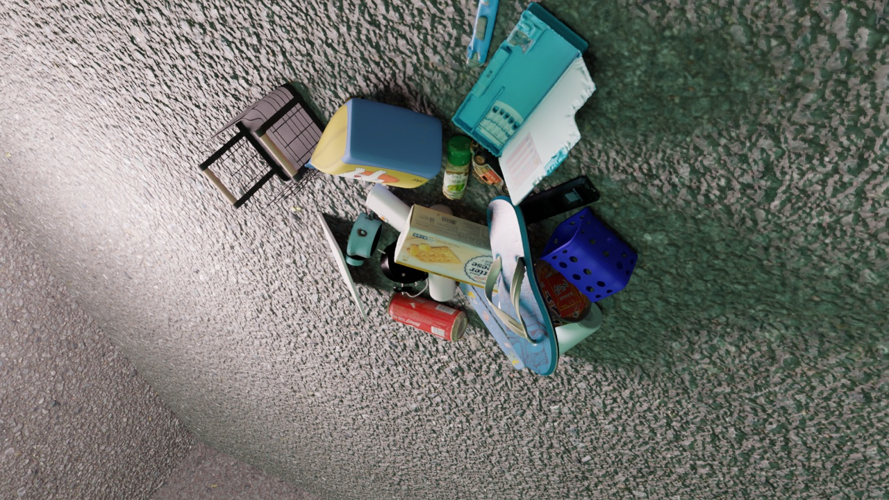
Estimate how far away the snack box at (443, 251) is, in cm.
110.0
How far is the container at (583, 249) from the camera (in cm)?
99.1
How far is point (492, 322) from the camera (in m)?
1.189
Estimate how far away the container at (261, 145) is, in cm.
117.5
